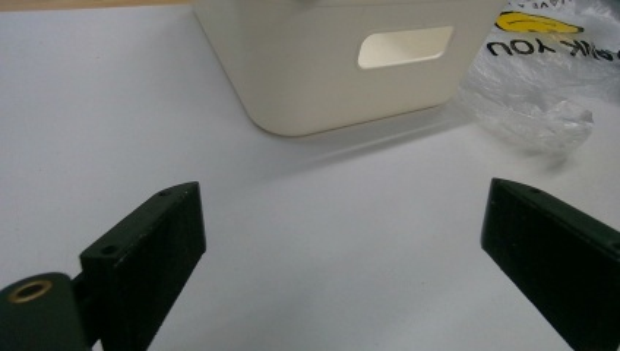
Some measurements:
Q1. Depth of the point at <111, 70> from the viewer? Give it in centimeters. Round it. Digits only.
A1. 26

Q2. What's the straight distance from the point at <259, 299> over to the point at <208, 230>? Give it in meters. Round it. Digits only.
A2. 0.05

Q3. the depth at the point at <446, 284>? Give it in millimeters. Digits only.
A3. 162

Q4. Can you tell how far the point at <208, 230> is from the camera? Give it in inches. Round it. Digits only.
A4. 7

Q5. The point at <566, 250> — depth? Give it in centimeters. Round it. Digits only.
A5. 7

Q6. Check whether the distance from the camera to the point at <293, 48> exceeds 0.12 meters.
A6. Yes

